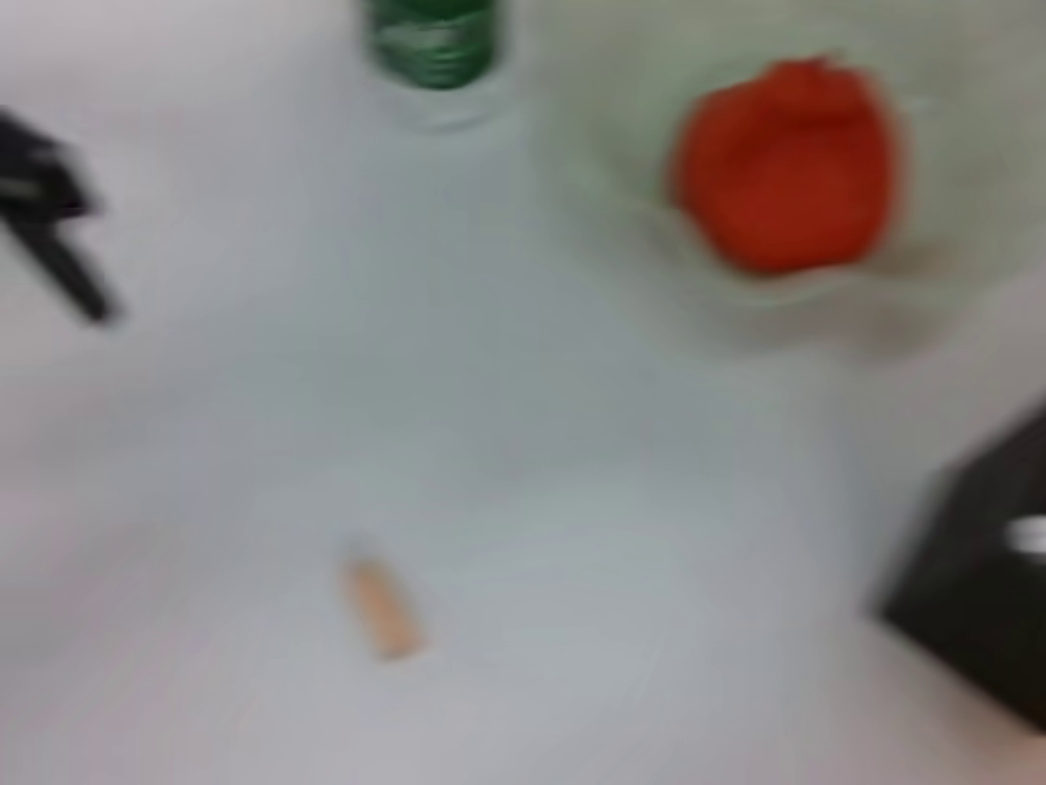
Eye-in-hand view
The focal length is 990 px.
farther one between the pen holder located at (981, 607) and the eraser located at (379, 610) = eraser
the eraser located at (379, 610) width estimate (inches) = 0.7
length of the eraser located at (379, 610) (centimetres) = 3.8
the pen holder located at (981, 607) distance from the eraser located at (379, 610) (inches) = 7.7
